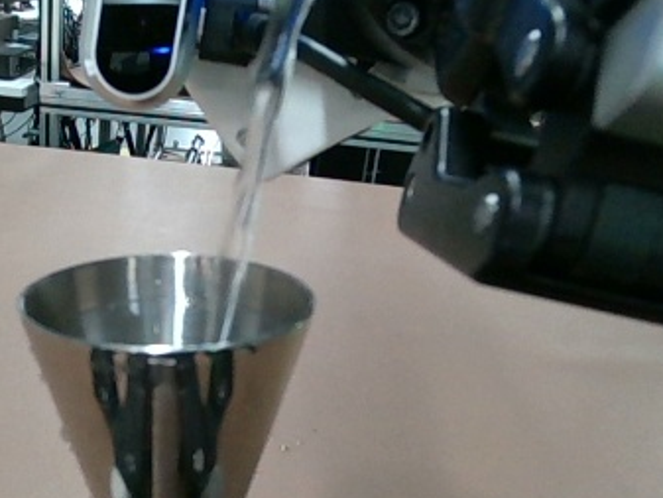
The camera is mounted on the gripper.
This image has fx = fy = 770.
How far is the point at (618,126) located from the steel cone-shaped cup seen at (164,394)? Roughly is fine. Reply in plain English.

I'd say 4 inches.

If I'm looking through this camera, how far away is the point at (290,345)? Roughly is fine. Reply in plain English.

Looks like 5 inches.

In three-dimensional space, how far apart are the point at (540,256) and the point at (532,396)? Roughly is fine. Reply in plain English.

Around 19 inches, point to point.

How much farther from the camera is the point at (18,107) than the point at (164,420)? Roughly is fine. Reply in plain English.

The point at (18,107) sits 61 inches further back.

Distance of the steel cone-shaped cup seen at (164,394) from the lens? Roughly is fine. Reply in plain English.

That's 4 inches.

